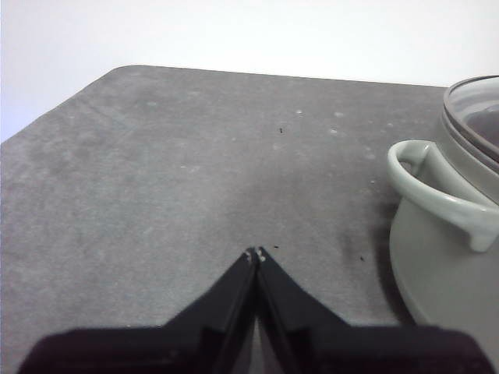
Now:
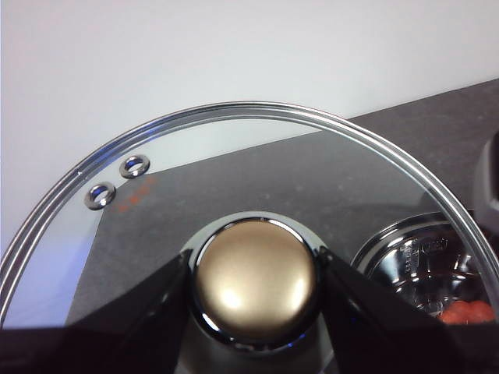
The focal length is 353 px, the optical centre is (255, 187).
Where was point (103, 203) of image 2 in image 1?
moved
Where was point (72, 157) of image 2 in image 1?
[88, 2]
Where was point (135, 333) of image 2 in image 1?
on the gripper
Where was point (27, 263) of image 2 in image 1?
moved
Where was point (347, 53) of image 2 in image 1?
out of view
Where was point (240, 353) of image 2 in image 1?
moved
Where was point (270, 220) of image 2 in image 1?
moved
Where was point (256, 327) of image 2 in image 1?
moved
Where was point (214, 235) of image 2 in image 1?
moved
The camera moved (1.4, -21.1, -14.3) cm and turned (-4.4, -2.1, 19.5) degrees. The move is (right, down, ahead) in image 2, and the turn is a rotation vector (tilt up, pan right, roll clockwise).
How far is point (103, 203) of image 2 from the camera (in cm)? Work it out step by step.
Match in image 1: it moved, so can't triangulate
Depth ≈ 24.7 cm
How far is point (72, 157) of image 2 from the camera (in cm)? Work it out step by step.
Match in image 1: (88, 2)
Lens distortion: small
Corrected for the turn = (88, 2) rotated by (4.4, 2.1, -19.5) degrees = (40, 37)
Shift in y = 37 − 157 = -120 px
Pixels from centre = 37 − 187 = -150 px
Depth = (focal length × move down − pixels from centre × move ahead) / shift = (353 × (-21.1) − (-150) × (-14.3)) / (-120) = (-7448.3 − 2145) / (-120) = -9593.3 / (-120) = 79.9 cm
